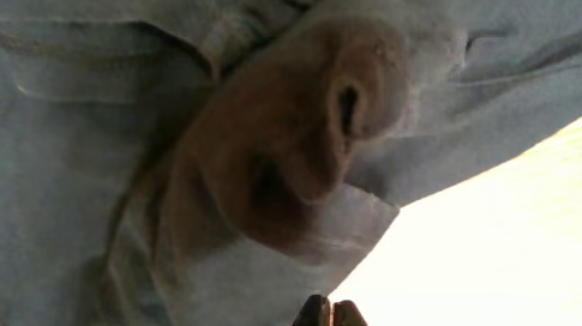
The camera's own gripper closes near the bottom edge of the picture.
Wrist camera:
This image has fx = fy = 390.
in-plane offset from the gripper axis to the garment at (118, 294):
8.4 cm to the left / 3.6 cm down
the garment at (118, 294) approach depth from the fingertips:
4.6 cm
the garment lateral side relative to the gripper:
left
